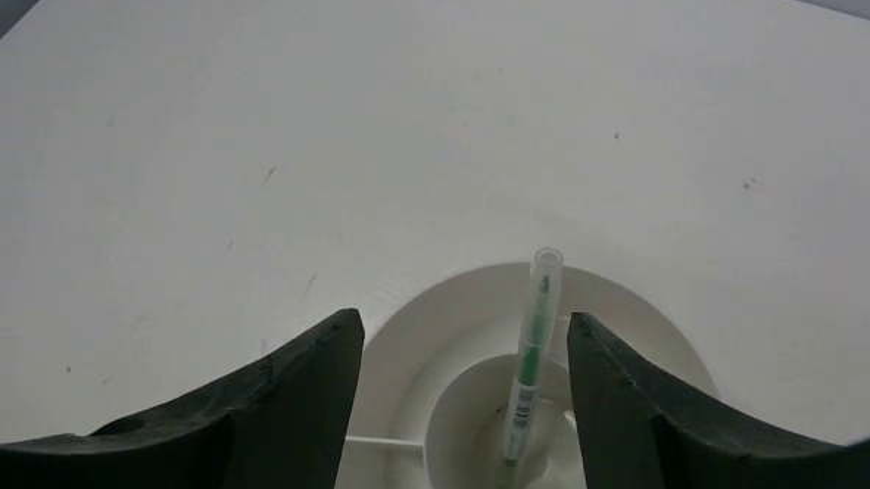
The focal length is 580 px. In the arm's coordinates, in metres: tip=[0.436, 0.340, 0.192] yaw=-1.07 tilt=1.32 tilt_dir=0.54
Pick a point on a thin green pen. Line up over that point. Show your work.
Thin green pen: at (529, 364)
Where the gripper would land: (490, 374)
Gap right in the image ~ 0.014 m
Gap up in the image ~ 0.004 m
Image right, in the arm's axes = (cos(yaw), sin(yaw)) = (cos(-1.07), sin(-1.07)) = (0.480, -0.877)
Image up, in the arm's axes = (-sin(yaw), cos(yaw)) = (0.877, 0.480)
Move = gap right * image right + gap up * image up = 0.014 * (0.480, -0.877) + 0.004 * (0.877, 0.480) = (0.010, -0.010) m
Target = tip + move = (0.436, 0.340) + (0.010, -0.010) = (0.446, 0.330) m
Distance to move = sqrt(0.010**2 + (-0.010)**2) = 0.014 m
Lined up before moving (within 0.02 m)? 0.014 < 0.02, so yes
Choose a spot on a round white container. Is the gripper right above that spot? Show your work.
Round white container: at (443, 333)
Where the gripper would land: (490, 374)
Gap right in the image ~ -0.025 m
Gap up in the image ~ 0.027 m
Image right, in the arm's axes = (cos(yaw), sin(yaw)) = (cos(-1.07), sin(-1.07)) = (0.480, -0.877)
Image up, in the arm's axes = (-sin(yaw), cos(yaw)) = (0.877, 0.480)
Move = gap right * image right + gap up * image up = -0.025 * (0.480, -0.877) + 0.027 * (0.877, 0.480) = (0.012, 0.035) m
Target = tip + move = (0.436, 0.340) + (0.012, 0.035) = (0.448, 0.375) m
Distance to move = sqrt(0.012**2 + 0.035**2) = 0.037 m
Lined up (within 0.02 m)? 0.037 >= 0.02, so no
